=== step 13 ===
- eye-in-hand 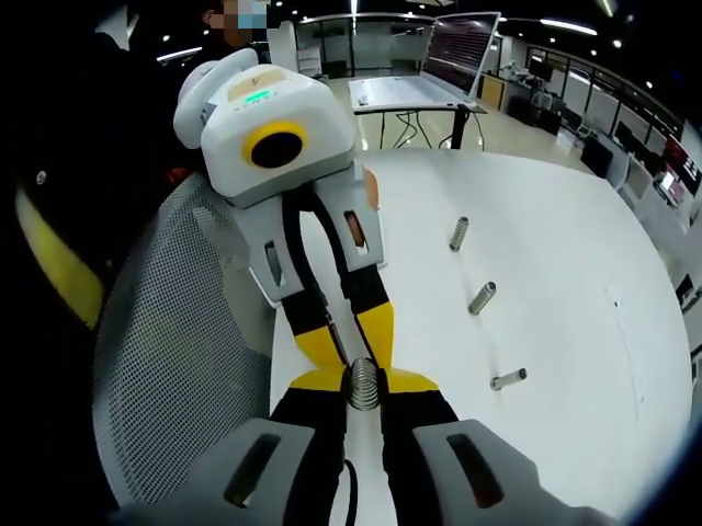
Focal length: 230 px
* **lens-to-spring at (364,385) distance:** 11 centimetres.
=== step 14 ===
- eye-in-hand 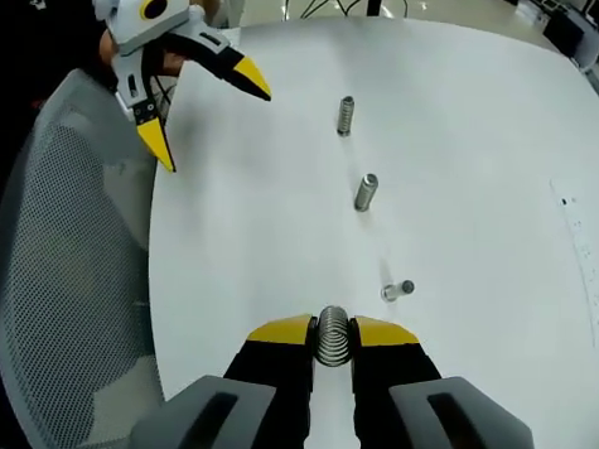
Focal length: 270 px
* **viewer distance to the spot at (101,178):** 25 centimetres.
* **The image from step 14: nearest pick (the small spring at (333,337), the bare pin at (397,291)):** The small spring.
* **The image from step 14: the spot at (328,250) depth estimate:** 27 centimetres.
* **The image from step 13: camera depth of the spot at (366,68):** 414 centimetres.
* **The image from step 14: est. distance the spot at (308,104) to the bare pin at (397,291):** 27 centimetres.
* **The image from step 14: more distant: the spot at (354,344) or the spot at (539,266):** The spot at (539,266).
